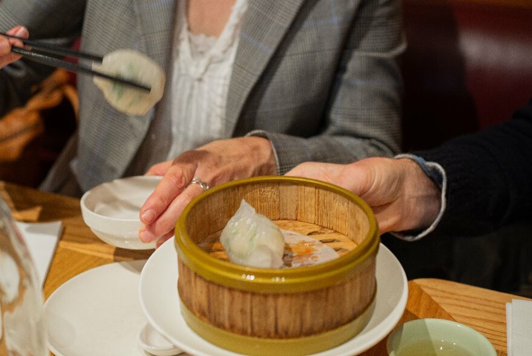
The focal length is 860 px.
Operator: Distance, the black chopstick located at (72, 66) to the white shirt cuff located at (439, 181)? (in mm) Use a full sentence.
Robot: Measured in 3D, the distance from the black chopstick located at (72, 66) to the white shirt cuff located at (439, 181) is 417 millimeters.
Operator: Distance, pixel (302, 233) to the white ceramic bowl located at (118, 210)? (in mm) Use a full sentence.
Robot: Measured in 3D, the distance from pixel (302, 233) to the white ceramic bowl located at (118, 210) is 262 millimeters.
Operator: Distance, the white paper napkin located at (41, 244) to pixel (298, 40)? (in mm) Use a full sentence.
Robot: Measured in 3D, the distance from the white paper napkin located at (41, 244) to pixel (298, 40) is 394 millimeters.
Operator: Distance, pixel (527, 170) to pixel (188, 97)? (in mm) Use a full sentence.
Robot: Measured in 3D, the distance from pixel (527, 170) to pixel (188, 97) is 432 millimeters.
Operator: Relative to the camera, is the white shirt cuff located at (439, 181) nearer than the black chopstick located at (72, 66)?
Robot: no
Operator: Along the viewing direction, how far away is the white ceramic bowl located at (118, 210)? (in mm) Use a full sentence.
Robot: Seen from the camera, the white ceramic bowl located at (118, 210) lies at a depth of 906 millimeters.
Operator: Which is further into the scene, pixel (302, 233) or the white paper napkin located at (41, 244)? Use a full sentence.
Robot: Between the white paper napkin located at (41, 244) and pixel (302, 233), the one that lies farther from the camera is the white paper napkin located at (41, 244).
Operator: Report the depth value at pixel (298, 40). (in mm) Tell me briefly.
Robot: The depth of pixel (298, 40) is 1058 millimeters.
